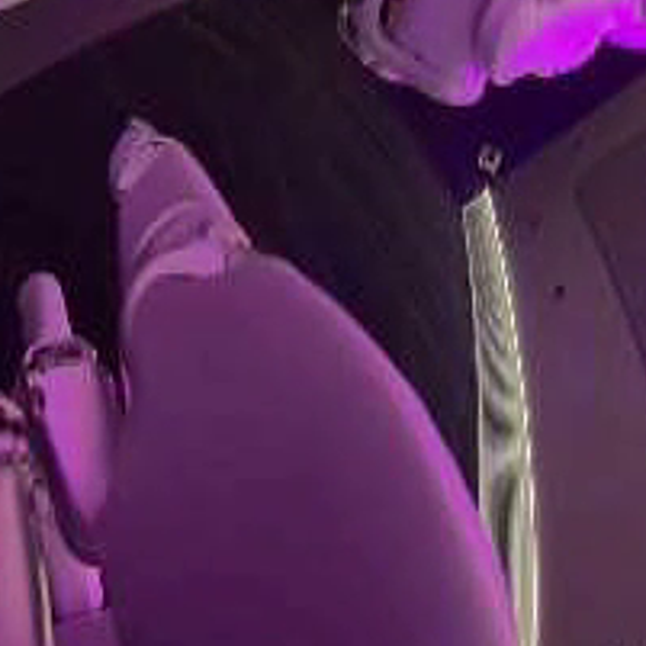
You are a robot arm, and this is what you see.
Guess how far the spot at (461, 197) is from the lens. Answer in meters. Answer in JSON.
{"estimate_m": 2.69}

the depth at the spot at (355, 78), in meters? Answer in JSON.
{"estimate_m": 2.14}

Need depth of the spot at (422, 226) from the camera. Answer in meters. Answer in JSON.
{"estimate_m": 2.05}

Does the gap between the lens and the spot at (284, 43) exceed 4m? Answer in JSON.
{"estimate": false}

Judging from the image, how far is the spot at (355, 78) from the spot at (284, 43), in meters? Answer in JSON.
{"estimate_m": 0.55}

